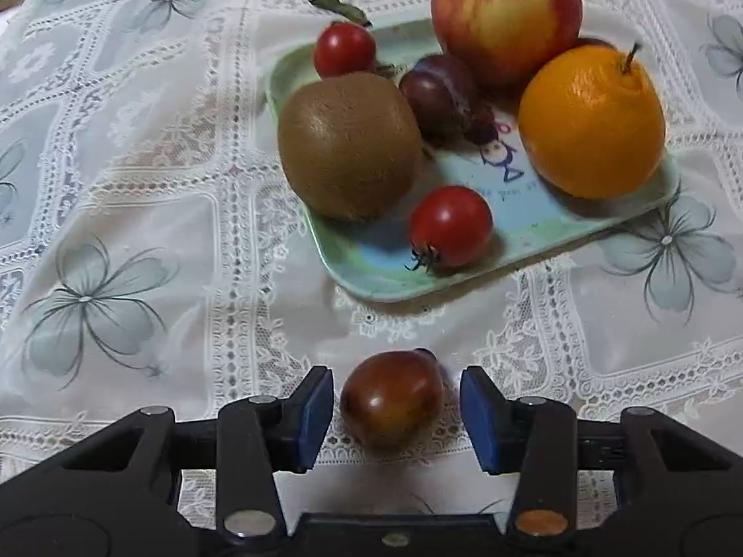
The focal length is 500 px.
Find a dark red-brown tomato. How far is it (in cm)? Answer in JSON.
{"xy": [391, 406], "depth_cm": 16.2}
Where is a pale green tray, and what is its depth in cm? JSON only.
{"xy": [526, 244], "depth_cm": 21.1}
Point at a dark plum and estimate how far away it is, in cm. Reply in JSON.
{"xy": [440, 92], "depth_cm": 21.5}
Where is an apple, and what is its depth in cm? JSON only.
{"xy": [504, 8], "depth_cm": 19.4}
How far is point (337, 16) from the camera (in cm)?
27.3
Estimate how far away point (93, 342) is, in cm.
17.0
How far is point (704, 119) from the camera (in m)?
0.247
